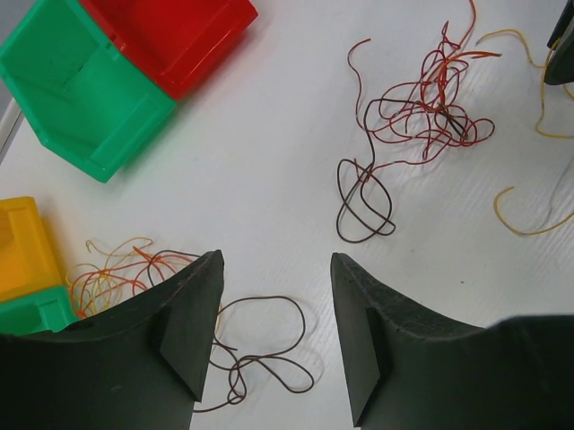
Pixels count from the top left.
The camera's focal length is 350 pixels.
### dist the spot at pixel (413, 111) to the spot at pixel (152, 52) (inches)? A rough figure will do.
Roughly 11 inches.

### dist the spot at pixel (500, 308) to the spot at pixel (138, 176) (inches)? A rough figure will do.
Roughly 15 inches.

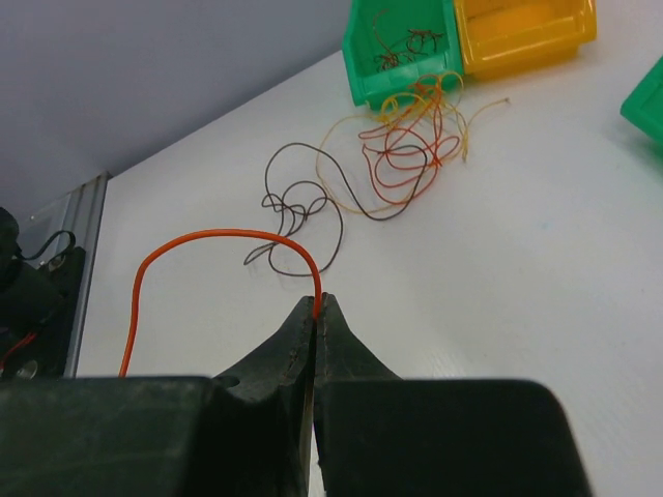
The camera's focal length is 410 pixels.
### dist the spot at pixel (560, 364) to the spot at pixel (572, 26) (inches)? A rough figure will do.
Roughly 13 inches.

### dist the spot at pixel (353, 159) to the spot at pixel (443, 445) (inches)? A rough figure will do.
Roughly 17 inches.

